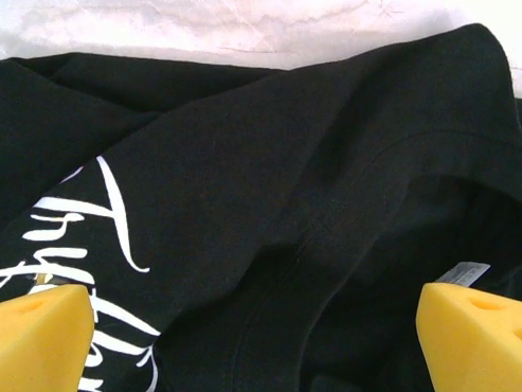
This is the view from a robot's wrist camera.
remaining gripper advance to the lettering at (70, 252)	5.5cm
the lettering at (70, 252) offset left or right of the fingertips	6.9cm to the left
